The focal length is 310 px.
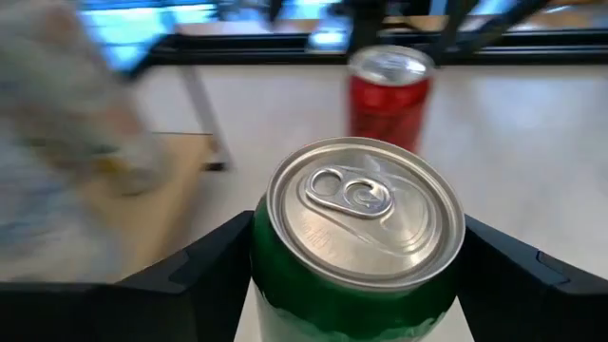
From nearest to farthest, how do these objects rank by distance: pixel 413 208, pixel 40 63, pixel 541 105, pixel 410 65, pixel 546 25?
pixel 413 208 → pixel 40 63 → pixel 410 65 → pixel 541 105 → pixel 546 25

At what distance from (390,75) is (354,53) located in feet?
0.857

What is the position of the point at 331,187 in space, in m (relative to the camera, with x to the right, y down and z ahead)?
(0.007, 0.004, 0.090)

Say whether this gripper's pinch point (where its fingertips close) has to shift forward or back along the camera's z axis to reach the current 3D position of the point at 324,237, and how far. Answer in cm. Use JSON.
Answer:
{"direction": "back", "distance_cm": 3.1}

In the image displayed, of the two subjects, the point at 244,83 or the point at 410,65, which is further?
the point at 244,83

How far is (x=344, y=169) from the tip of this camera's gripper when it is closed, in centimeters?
2.6

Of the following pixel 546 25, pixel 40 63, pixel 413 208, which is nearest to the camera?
pixel 413 208

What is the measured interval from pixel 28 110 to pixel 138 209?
0.319ft

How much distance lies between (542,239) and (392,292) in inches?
9.91

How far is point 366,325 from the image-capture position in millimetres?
73

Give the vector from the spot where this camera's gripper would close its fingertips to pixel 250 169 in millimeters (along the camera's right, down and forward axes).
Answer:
(-71, -24, 225)

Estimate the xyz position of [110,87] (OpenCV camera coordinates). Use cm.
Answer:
(-13.4, -5.9, 20.8)

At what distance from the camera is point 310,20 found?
56.5 centimetres

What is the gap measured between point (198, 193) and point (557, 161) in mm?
363

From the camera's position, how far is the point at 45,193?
0.537ft

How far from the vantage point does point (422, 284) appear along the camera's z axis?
7.3 centimetres

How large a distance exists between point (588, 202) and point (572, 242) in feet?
0.165

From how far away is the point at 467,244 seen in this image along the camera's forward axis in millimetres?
83

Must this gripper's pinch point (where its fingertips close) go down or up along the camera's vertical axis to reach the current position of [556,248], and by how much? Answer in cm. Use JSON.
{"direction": "down", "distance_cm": 4.1}

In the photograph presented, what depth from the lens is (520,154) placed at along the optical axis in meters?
0.313

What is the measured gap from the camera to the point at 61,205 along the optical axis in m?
0.173

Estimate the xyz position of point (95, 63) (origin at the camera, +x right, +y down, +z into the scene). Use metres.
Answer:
(-0.135, -0.071, 0.195)

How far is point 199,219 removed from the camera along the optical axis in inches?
11.65

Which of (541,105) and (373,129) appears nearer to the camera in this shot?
(373,129)

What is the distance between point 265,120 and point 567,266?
352mm

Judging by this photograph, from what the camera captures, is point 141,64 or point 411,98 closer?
point 411,98

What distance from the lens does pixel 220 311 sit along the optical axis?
8.0 cm
